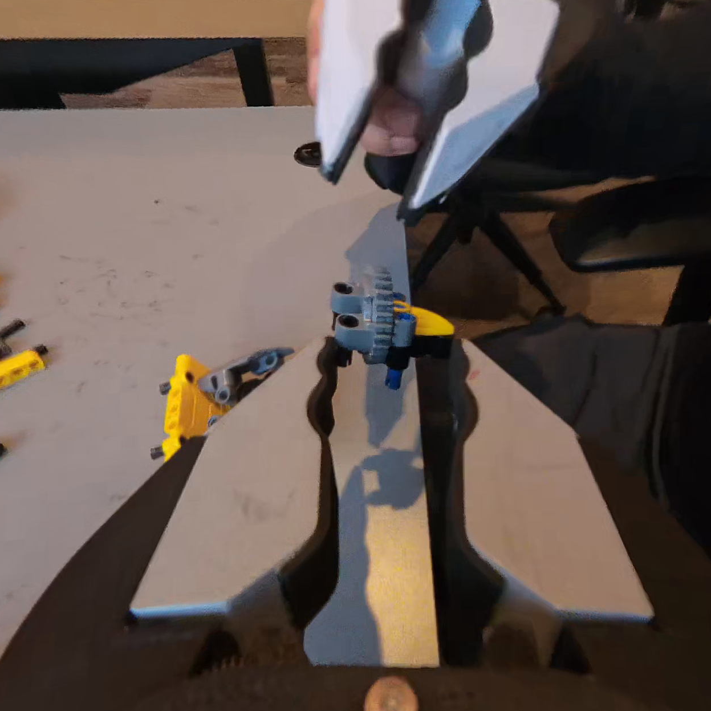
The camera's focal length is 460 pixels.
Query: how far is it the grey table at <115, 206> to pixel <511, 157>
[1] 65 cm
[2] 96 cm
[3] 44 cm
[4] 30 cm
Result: [1]
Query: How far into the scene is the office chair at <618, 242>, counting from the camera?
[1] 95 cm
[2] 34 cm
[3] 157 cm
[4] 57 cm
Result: [2]
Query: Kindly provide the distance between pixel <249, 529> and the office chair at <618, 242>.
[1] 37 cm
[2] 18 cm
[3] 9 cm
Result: [1]
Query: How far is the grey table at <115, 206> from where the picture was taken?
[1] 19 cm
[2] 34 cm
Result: [2]
